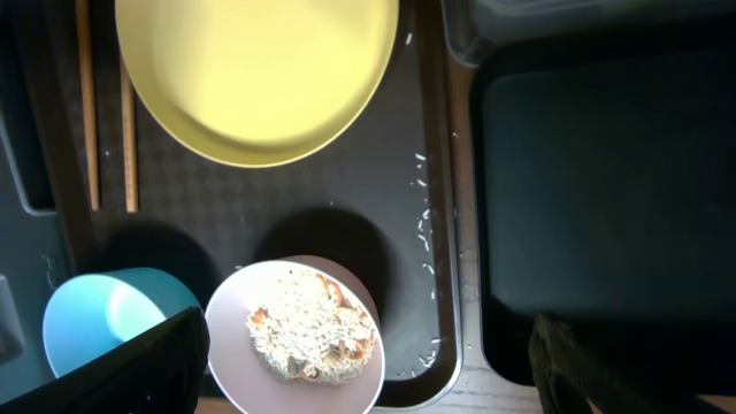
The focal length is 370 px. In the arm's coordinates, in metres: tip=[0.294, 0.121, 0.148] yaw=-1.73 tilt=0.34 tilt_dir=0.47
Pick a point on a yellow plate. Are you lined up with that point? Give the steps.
Yellow plate: at (257, 70)
Spot straight below the gripper: (413, 221)
Offset right in the image ≈ -0.107 m
Offset up in the image ≈ 0.098 m
Image right, in the arm's axes = (cos(yaw), sin(yaw)) = (cos(-1.73), sin(-1.73)) = (-0.159, -0.987)
Image up, in the arm's axes = (-sin(yaw), cos(yaw)) = (0.987, -0.159)
Move = offset right × image right + offset up × image up = -0.107 × (-0.159, -0.987) + 0.098 × (0.987, -0.159) = (0.114, 0.090) m
Goal = tip + move = (0.294, 0.121) + (0.114, 0.090) = (0.408, 0.211) m
Distance to move = √(0.114² + 0.090²) = 0.145 m
Lined up (within 0.02 m)? 0.145 ≥ 0.02, so no
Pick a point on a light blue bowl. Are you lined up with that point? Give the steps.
Light blue bowl: at (106, 306)
Spot straight below the gripper: (413, 221)
Offset right in the image ≈ -0.249 m
Offset up in the image ≈ -0.083 m
Image right, in the arm's axes = (cos(yaw), sin(yaw)) = (cos(-1.73), sin(-1.73)) = (-0.159, -0.987)
Image up, in the arm's axes = (-sin(yaw), cos(yaw)) = (0.987, -0.159)
Move = offset right × image right + offset up × image up = -0.249 × (-0.159, -0.987) + (-0.083) × (0.987, -0.159) = (-0.042, 0.259) m
Goal = tip + move = (0.294, 0.121) + (-0.042, 0.259) = (0.252, 0.380) m
Distance to move = √((-0.042)² + 0.259²) = 0.262 m
Lined up (within 0.02 m)? 0.262 ≥ 0.02, so no
